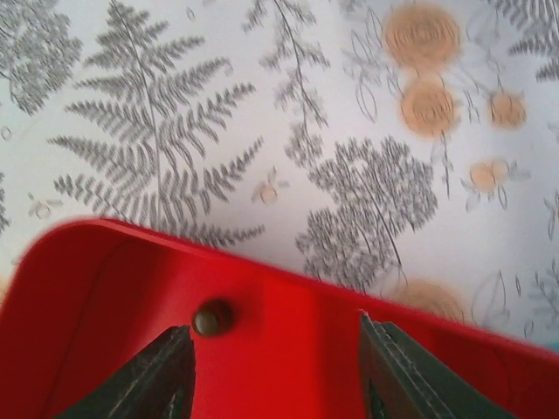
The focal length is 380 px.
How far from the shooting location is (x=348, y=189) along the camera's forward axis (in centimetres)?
17.7

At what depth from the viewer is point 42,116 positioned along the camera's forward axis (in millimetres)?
183

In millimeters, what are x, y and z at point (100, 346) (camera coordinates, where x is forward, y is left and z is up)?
(158, 76, -59)

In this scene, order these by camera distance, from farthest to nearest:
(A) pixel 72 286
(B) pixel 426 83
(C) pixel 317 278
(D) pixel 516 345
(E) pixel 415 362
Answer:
(B) pixel 426 83, (C) pixel 317 278, (A) pixel 72 286, (D) pixel 516 345, (E) pixel 415 362

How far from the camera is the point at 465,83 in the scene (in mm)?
190

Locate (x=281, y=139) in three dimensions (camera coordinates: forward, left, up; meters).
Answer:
(0.182, -0.001, 0.034)

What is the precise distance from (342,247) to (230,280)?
0.053 metres

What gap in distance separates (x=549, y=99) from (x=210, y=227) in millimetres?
180

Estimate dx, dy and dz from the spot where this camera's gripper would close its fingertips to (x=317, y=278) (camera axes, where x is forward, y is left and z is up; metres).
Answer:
(0.073, -0.016, 0.004)

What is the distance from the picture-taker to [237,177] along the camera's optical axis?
0.177 meters

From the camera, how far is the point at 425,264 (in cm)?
17.0

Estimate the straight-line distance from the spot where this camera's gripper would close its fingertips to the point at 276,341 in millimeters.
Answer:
68

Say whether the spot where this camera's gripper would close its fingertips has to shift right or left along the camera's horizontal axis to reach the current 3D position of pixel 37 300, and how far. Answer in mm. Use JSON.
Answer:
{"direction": "left", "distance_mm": 83}

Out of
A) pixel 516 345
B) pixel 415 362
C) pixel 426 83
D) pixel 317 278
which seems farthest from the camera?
pixel 426 83

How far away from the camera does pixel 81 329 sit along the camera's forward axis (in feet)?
0.522

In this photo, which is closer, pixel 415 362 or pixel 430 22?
pixel 415 362

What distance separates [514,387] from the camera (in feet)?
0.507

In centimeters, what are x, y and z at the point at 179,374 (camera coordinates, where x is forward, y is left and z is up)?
(8.2, 2.2, -3.6)

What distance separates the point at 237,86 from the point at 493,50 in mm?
134

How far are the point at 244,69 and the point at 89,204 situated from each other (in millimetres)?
100

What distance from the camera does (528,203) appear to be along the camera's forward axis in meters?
0.177

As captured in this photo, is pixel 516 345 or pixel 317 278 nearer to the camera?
pixel 516 345

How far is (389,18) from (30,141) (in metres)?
0.192

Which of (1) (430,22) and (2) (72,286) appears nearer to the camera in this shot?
(2) (72,286)

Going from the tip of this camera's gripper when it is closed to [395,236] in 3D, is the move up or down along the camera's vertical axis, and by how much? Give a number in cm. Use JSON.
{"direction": "up", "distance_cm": 2.2}

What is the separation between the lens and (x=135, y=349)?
0.158 metres

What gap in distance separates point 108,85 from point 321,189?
119 millimetres
